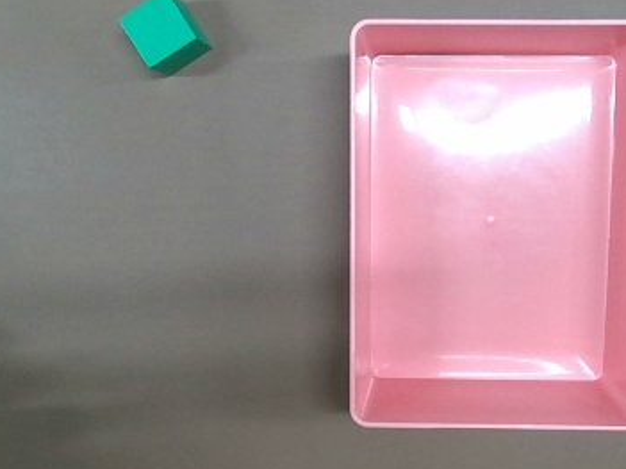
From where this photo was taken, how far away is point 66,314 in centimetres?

Point 66,314 is at a depth of 68.5 cm.

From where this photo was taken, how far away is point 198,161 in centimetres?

The distance from the camera to point 198,161 is 65.0 cm.

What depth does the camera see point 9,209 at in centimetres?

The range from the camera to point 9,209 is 68.0 cm.

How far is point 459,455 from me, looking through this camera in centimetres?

Looking through the camera, point 459,455 is about 64.6 cm away.

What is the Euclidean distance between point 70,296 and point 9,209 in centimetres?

The actual distance between point 70,296 and point 9,209 is close to 9.9 cm.

